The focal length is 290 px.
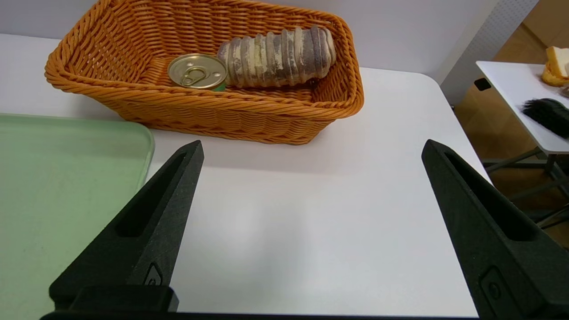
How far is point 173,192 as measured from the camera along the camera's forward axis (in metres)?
0.093

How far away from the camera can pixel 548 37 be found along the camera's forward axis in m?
2.432

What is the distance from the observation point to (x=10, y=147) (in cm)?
29.9

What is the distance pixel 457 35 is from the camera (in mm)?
447

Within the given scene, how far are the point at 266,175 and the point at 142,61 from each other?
0.767ft

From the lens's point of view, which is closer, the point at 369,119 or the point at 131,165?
the point at 131,165

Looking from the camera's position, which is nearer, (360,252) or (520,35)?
(360,252)

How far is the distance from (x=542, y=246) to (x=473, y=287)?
2.4 centimetres

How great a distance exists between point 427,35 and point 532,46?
9.281 ft

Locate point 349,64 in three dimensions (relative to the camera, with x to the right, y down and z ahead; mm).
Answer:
(69, -110, 320)

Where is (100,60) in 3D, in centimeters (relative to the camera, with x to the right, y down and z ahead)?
(-20.4, -11.2, 31.3)

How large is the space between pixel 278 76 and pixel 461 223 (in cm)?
29.9

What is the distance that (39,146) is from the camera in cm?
30.5

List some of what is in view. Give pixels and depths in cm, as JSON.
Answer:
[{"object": "tin can", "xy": [197, 71], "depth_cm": 34.0}, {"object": "sliced loaf", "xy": [278, 55], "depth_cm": 34.8}, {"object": "orange basket", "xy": [213, 111], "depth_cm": 28.8}]

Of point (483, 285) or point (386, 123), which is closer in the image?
point (483, 285)

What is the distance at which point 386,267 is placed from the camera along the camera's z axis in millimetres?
279

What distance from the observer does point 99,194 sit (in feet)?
0.926

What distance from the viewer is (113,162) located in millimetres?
308
